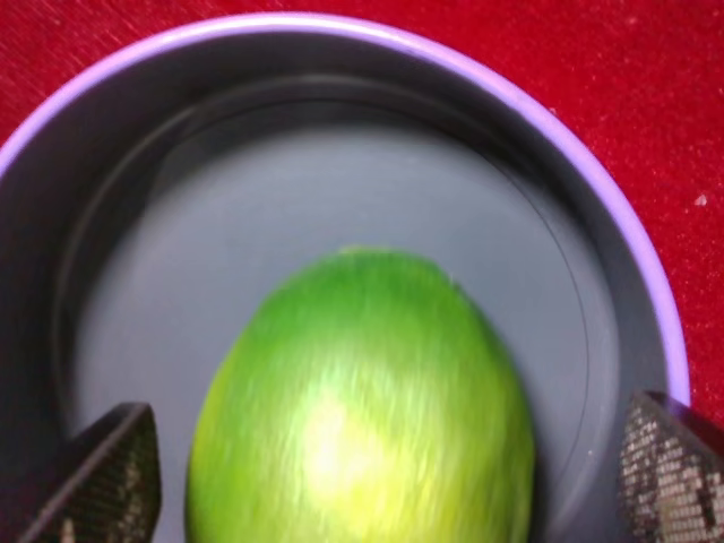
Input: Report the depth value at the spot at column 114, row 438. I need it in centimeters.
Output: 10cm or so.
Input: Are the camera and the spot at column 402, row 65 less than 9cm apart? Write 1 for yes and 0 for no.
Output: 0
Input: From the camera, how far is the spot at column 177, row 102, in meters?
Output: Looks like 0.15m.
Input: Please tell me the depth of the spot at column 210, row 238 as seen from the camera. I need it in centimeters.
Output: Roughly 17cm from the viewpoint.
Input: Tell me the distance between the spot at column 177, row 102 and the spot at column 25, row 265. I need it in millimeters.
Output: Just about 50mm.
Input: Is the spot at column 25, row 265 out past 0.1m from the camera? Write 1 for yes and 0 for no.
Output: 1
